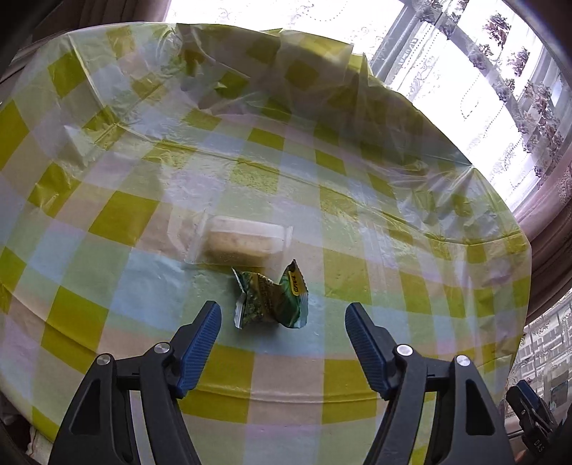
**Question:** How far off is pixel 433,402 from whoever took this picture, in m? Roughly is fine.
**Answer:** About 0.16m

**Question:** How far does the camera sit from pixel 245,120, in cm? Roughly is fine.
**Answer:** About 34cm

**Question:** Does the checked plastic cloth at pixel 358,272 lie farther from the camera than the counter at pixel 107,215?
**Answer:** Yes

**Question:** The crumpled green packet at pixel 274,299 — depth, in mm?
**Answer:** About 143mm

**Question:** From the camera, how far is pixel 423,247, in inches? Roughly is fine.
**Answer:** About 12in

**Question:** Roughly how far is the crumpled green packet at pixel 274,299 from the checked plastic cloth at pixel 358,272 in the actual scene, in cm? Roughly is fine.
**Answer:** About 12cm

